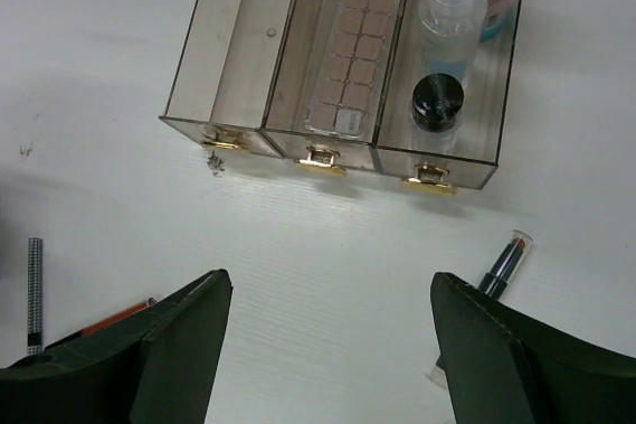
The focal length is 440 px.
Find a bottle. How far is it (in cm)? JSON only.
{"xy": [452, 8], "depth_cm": 24.4}
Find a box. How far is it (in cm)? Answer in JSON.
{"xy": [298, 71], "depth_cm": 35.7}
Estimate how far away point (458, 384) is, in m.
0.117
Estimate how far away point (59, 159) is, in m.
0.408
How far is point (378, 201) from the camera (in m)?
0.344
